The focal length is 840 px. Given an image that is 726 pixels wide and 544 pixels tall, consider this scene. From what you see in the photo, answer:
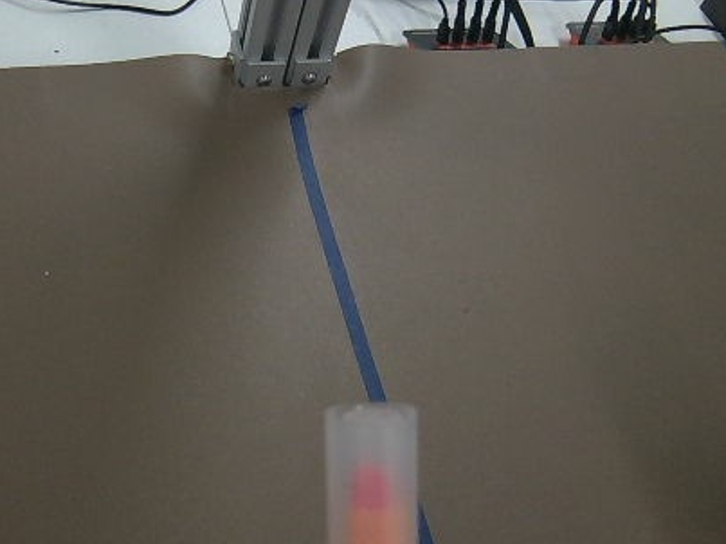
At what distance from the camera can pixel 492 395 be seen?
50.1 centimetres

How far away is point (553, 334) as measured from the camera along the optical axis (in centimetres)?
53.4

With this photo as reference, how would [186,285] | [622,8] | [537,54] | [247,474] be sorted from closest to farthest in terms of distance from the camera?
[247,474]
[186,285]
[537,54]
[622,8]

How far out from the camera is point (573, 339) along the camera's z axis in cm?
53.7

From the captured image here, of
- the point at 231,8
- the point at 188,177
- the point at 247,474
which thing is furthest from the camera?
the point at 231,8

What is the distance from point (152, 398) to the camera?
0.45 meters

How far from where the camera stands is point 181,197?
51.3 centimetres

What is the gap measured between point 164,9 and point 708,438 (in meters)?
0.55

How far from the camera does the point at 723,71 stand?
71.1 centimetres

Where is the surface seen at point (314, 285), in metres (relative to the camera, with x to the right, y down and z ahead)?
(-0.030, 0.008, 0.507)

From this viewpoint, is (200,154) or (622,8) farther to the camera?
(622,8)

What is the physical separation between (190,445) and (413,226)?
20.6 cm

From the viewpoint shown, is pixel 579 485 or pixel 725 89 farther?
pixel 725 89

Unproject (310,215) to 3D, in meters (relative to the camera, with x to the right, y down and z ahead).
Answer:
(-0.033, -0.036, 0.531)

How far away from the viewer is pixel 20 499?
1.320 feet

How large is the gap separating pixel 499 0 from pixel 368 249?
12.89 inches

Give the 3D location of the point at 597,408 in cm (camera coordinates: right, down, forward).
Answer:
(14.1, 8.2, 51.5)

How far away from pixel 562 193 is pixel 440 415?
200 millimetres

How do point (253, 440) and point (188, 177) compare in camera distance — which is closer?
point (253, 440)

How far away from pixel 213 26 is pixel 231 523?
0.47m

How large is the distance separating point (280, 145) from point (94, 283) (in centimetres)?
15.7

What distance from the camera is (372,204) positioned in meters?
0.55

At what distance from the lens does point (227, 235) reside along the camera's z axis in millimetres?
508
